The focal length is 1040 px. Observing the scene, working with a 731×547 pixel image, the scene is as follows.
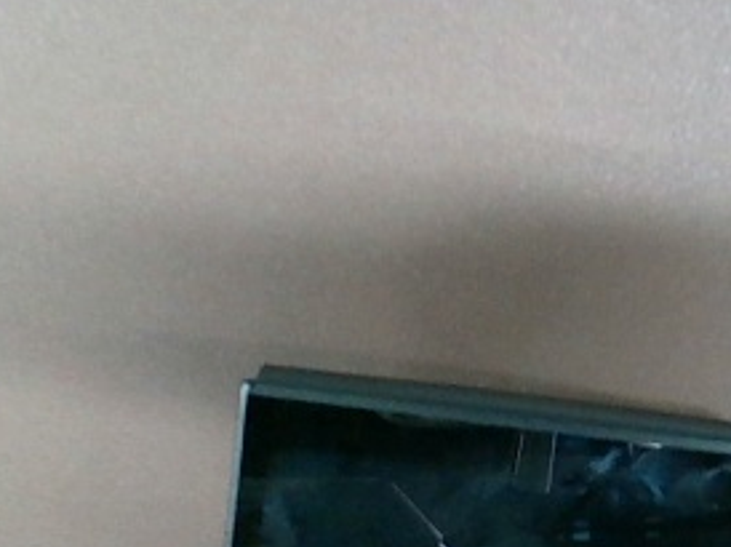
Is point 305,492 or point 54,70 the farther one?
point 54,70

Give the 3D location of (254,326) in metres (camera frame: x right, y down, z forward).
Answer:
(-0.017, 0.009, 0.166)

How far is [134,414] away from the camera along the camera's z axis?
17.4cm

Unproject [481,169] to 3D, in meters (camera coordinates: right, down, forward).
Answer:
(0.017, -0.015, 0.153)

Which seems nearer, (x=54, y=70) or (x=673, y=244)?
(x=673, y=244)

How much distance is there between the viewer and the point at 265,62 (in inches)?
6.35

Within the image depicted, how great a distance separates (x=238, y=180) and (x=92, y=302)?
0.032 meters

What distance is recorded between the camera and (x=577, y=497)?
12.9 centimetres

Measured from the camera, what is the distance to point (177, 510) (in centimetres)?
17.3

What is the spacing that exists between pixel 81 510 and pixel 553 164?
0.097 meters

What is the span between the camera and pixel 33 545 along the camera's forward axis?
182mm

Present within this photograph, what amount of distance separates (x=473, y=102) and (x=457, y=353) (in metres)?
0.037

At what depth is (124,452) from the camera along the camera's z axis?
175 millimetres

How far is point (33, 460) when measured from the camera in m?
0.180

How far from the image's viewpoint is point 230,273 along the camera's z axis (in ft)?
0.545

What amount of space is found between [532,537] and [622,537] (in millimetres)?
12

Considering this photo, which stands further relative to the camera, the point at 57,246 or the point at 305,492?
the point at 57,246

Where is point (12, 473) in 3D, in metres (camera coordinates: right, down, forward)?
(-0.059, 0.034, 0.182)

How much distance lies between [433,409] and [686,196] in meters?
0.048

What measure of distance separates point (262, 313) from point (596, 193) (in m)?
0.055

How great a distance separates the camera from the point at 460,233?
0.155 meters
